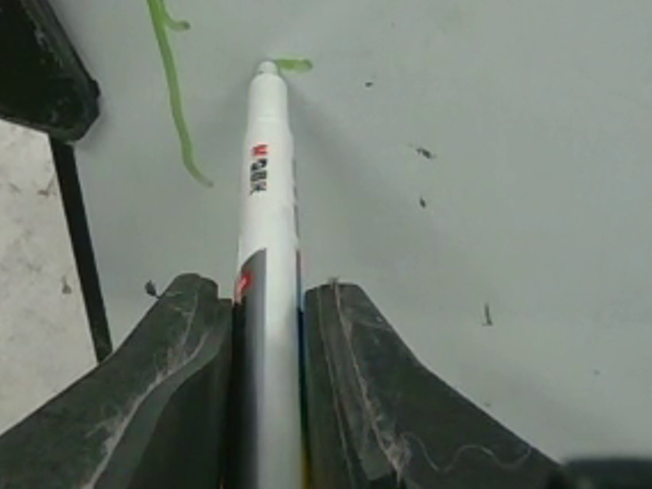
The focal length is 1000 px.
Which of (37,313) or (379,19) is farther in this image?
(37,313)

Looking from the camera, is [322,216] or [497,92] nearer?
[497,92]

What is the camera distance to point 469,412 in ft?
0.304

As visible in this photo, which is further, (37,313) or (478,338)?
(37,313)

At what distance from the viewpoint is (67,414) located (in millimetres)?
91

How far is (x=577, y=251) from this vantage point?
22.0 cm

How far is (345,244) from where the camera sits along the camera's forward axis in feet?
0.766

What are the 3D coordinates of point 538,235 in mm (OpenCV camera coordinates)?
(46, -2, 220)

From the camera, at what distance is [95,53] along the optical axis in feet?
0.706

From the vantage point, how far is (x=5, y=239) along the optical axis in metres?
0.380

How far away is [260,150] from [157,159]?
0.175ft

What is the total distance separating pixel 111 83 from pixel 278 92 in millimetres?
43

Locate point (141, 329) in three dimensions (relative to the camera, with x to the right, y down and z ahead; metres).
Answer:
(-0.022, 0.010, 0.117)

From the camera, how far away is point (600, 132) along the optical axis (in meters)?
0.200

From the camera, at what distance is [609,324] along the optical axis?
0.232 m

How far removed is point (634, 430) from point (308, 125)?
115 millimetres

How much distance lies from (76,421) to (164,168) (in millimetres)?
148

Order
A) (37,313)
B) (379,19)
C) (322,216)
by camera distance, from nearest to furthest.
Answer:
(379,19)
(322,216)
(37,313)

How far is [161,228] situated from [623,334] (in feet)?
0.367

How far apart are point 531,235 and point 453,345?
4.1 cm

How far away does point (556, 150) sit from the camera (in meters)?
0.205

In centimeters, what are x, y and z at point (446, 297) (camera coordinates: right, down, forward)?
(2.8, 1.2, 23.8)

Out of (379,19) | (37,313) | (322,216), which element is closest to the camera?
(379,19)
